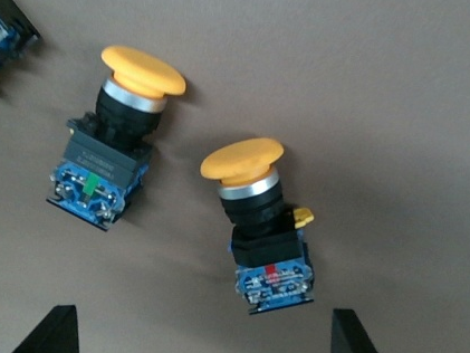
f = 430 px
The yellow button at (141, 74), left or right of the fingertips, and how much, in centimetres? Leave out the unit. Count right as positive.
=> -2.9
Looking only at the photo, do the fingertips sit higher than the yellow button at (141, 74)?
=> no
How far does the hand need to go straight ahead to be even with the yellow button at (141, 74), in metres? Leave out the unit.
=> 0.028
